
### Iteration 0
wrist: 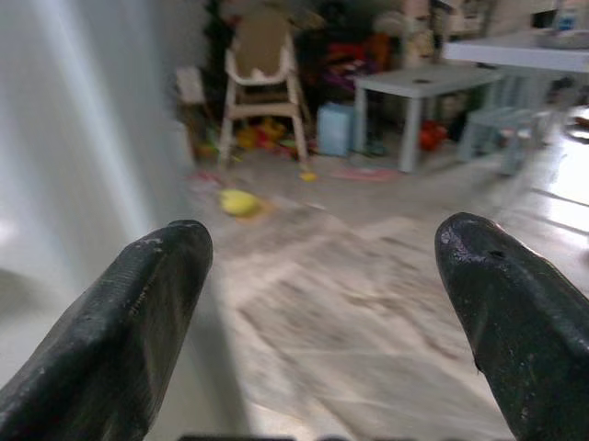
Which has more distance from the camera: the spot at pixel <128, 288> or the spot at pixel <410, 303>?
the spot at pixel <410, 303>
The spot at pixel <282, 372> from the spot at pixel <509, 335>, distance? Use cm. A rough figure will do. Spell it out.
ninety-eight centimetres
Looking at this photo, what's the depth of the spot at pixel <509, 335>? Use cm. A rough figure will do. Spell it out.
seven centimetres

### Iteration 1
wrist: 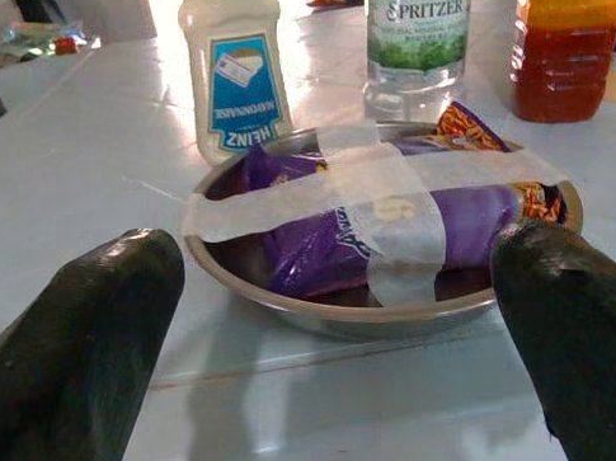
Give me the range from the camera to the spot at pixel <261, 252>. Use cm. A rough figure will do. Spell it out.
twenty centimetres
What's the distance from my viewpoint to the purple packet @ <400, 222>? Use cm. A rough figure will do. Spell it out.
nineteen centimetres
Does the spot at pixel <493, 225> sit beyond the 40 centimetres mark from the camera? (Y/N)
N
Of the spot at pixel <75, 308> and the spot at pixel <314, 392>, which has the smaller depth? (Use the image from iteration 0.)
the spot at pixel <75, 308>
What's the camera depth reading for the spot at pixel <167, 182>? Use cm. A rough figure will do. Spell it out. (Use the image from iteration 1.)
thirty-four centimetres
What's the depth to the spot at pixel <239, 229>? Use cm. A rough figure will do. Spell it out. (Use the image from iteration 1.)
twenty centimetres
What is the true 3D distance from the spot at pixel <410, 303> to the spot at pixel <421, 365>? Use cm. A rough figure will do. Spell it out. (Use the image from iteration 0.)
twenty-two centimetres
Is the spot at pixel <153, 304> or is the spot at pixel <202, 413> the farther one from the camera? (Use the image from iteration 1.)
the spot at pixel <202, 413>
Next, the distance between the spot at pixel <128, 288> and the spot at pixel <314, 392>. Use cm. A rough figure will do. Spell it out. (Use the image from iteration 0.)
ninety-five centimetres
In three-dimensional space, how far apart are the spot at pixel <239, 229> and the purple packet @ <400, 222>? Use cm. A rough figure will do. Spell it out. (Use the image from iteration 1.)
six centimetres
